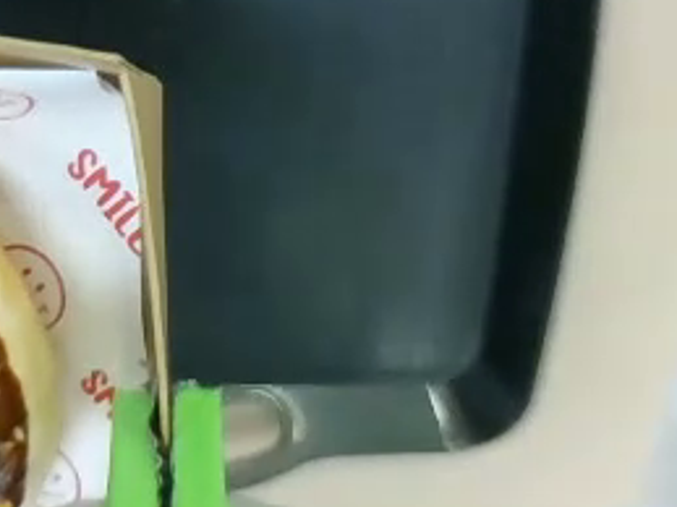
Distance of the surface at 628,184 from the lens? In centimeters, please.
It's roughly 38.0 cm from the lens.

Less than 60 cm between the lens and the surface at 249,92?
Yes.

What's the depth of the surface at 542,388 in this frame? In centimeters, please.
I'd say 42.0 cm.

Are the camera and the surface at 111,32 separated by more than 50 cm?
No.

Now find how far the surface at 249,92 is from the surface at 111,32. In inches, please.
Roughly 2.1 in.

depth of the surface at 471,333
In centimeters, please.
It's 39.4 cm away.

